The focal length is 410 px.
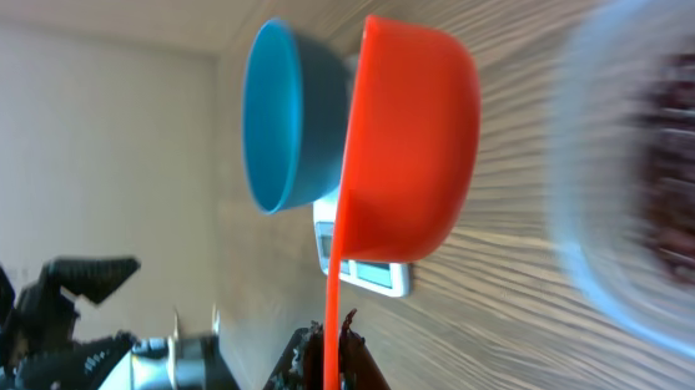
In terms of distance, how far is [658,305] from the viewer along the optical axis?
14.7cm

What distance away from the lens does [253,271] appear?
78.7 centimetres

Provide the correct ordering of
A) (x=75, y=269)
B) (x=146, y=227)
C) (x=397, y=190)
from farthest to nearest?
(x=146, y=227) > (x=75, y=269) > (x=397, y=190)

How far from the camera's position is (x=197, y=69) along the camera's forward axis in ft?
3.453

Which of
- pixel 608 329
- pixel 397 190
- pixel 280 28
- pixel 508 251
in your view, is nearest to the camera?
pixel 397 190

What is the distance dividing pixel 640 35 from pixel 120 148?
1075 mm

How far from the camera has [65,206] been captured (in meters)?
0.935

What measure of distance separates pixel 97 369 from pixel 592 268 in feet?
1.212

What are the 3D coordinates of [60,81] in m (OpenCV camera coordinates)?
(-0.656, -0.260, 0.906)

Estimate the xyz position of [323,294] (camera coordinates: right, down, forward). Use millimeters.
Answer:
(-30, 124, 500)

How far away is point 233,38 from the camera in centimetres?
91.0

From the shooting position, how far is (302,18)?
557 millimetres

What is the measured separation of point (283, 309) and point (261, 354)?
181 mm

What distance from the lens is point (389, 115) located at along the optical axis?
9.4 centimetres

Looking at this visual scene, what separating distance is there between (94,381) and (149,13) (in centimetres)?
77.0

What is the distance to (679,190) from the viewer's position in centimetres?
14.2

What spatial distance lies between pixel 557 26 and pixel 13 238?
43.84 inches

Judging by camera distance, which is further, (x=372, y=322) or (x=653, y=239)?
(x=372, y=322)

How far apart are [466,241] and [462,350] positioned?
0.263 ft

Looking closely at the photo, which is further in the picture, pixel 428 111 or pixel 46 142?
pixel 46 142

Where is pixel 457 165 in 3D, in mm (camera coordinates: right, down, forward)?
(26, -7, 98)

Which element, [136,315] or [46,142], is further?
[136,315]

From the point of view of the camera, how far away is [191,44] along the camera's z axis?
981 mm
